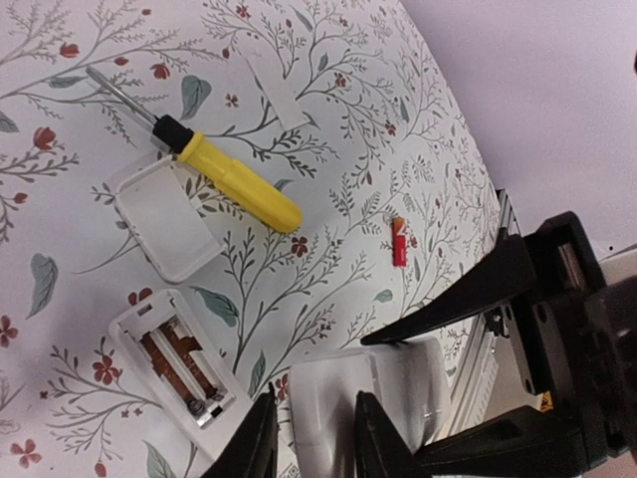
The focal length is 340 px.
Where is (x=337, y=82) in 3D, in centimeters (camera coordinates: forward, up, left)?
(27.8, 13.4, -2.0)

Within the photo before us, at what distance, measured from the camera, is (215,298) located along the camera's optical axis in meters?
0.17

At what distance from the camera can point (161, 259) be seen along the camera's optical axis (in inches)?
5.83

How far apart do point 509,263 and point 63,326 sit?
18.1 cm

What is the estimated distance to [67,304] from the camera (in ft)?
0.39

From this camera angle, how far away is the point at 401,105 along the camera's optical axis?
1.164 feet

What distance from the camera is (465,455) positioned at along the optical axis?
4.04 inches

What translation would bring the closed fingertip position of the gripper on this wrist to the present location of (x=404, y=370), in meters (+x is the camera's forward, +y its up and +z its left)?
(0.038, -0.005, -0.037)

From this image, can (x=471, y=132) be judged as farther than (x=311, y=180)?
Yes

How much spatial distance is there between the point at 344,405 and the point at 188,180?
0.442ft

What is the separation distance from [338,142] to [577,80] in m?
0.48

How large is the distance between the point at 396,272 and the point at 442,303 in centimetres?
16.5

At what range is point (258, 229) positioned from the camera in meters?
0.20

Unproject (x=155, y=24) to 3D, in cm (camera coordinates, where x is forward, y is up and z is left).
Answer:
(16.6, 12.9, 9.8)

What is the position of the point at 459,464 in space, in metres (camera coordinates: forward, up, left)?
(0.101, -0.087, -0.055)

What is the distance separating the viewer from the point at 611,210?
512mm

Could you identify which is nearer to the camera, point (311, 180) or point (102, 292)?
point (102, 292)

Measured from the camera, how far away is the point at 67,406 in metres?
0.11

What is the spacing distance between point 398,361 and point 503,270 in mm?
55

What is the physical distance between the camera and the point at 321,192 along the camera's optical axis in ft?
0.78

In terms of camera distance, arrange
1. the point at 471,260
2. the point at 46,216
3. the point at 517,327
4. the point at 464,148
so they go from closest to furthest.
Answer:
1. the point at 46,216
2. the point at 517,327
3. the point at 471,260
4. the point at 464,148

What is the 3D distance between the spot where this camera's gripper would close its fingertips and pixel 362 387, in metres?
0.02

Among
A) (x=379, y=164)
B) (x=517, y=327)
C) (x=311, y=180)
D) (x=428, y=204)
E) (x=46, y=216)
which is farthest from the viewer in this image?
(x=428, y=204)

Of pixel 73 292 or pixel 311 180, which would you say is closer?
pixel 73 292

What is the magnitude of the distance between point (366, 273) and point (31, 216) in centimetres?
22.2

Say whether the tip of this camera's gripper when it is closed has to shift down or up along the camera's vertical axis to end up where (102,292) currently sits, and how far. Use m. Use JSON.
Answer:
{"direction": "up", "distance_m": 0.026}

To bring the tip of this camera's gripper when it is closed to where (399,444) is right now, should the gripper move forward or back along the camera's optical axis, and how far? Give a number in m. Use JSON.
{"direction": "back", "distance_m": 0.028}
